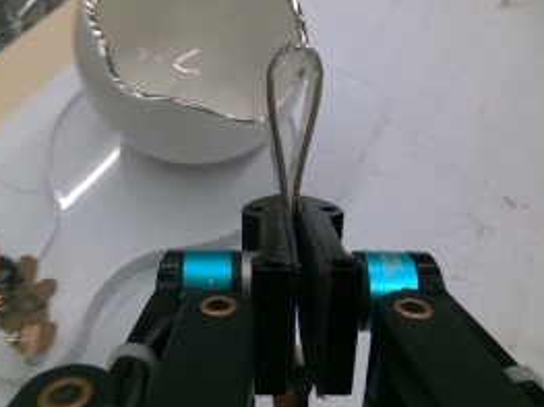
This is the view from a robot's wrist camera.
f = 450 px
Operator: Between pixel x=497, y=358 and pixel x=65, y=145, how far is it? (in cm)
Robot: 29.6 cm
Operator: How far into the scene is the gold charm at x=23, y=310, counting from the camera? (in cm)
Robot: 18.5 cm
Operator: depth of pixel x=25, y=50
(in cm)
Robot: 38.8 cm
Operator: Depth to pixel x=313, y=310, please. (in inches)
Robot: 3.4 in
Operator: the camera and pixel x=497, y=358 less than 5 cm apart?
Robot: Nope
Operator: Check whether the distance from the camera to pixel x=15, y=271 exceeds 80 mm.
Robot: Yep
